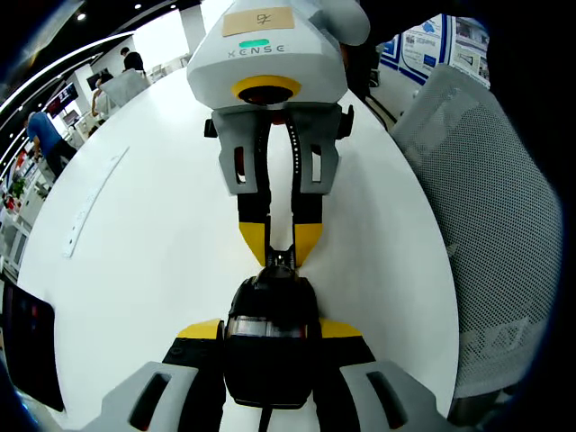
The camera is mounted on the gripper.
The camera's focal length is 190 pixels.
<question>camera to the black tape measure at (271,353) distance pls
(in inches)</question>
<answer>Approx. 2.7 in</answer>
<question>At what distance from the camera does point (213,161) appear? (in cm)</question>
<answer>Approx. 26.0 cm</answer>
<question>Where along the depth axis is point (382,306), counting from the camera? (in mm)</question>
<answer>Approx. 148 mm</answer>
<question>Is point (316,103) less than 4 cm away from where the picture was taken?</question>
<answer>No</answer>
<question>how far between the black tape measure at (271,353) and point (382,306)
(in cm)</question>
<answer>Approx. 12.8 cm</answer>
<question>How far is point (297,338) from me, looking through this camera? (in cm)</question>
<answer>Approx. 7.2 cm</answer>
